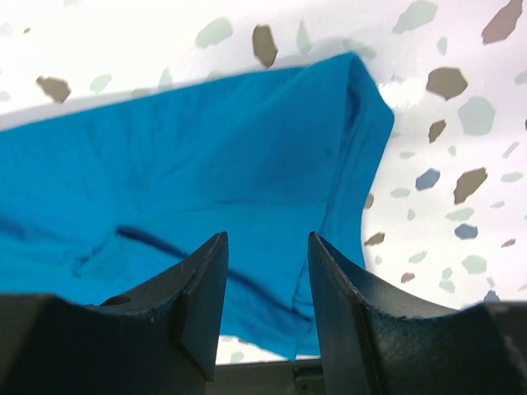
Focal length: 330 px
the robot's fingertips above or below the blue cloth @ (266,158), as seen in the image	below
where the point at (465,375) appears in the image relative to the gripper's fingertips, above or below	below
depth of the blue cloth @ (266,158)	19 cm
